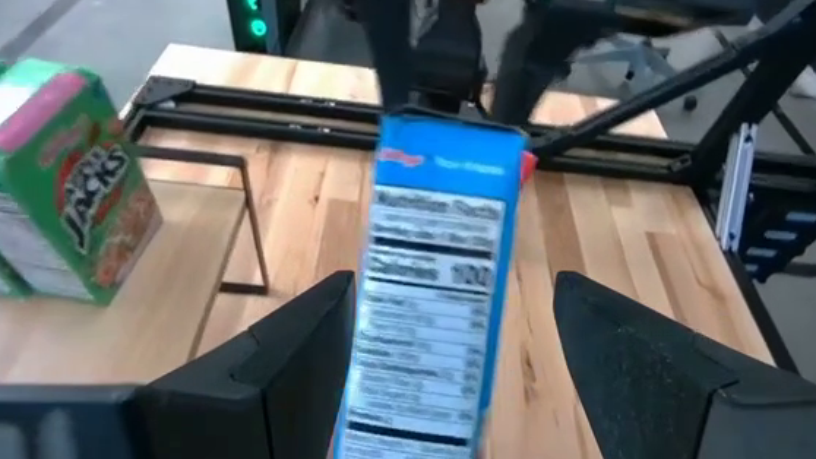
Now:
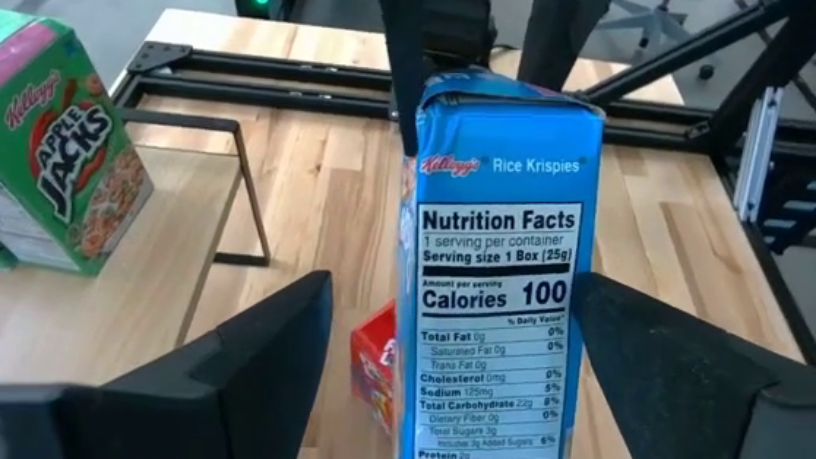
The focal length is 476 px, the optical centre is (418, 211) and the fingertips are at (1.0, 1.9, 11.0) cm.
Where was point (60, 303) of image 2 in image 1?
[74, 331]
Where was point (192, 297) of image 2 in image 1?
[199, 324]
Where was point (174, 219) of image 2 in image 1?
[182, 250]
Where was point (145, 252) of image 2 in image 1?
[155, 281]
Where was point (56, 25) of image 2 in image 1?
[85, 73]
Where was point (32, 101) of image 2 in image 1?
[62, 143]
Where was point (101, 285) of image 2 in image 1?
[113, 314]
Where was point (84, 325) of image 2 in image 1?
[96, 351]
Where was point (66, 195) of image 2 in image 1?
[85, 228]
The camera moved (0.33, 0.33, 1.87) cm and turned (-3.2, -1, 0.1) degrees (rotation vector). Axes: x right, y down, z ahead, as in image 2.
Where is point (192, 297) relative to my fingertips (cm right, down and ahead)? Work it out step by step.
Match in image 1: (199, 324)
Lens distortion: small
Corrected for the turn = (199, 324) rotated by (3.2, 1, -0.1) degrees = (212, 296)
Disparity in x = 212 - 192 = 20 px
Pixels from centre = 212 - 418 = -206 px
Depth = (focal length * move right - pixels from centre * move ahead) / disparity = (476 * 0.33 - (-206) * 1.87) / 20 = (157.08 - (-385.22)) / 20 = 542.3 / 20 = 27.1 cm
Right of the camera = (x - centre x) * depth / focal length = (192 - 418) * 27.1 / 476 = -12.9 cm
Down from the camera = (y - centre y) * depth / focal length = (297 - 211) * 27.1 / 476 = 4.9 cm
From the fingertips = (right, down, depth) - fingertips = (-12.9, 4.9, 27.1) - (1.0, 1.9, 11.0) = (-13.9, 3.0, 16.1) cm
Between the fingers? no
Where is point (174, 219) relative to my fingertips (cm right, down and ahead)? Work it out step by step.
Match in image 1: (182, 250)
Lens distortion: small
Corrected for the turn = (182, 250) rotated by (3.2, 1, -0.1) degrees = (193, 224)
Disparity in x = 193 - 174 = 19 px
Pixels from centre = 193 - 418 = -225 px
Depth = (focal length * move right - pixels from centre * move ahead) / disparity = (476 * 0.33 - (-225) * 1.87) / 19 = (157.08 - (-420.75)) / 19 = 577.83 / 19 = 30.4 cm
Right of the camera = (x - centre x) * depth / focal length = (174 - 418) * 30.4 / 476 = -15.6 cm
Down from the camera = (y - centre y) * depth / focal length = (219 - 211) * 30.4 / 476 = 0.5 cm
From the fingertips = (right, down, depth) - fingertips = (-15.6, 0.5, 30.4) - (1.0, 1.9, 11.0) = (-16.6, -1.4, 19.4) cm
Between the fingers? no
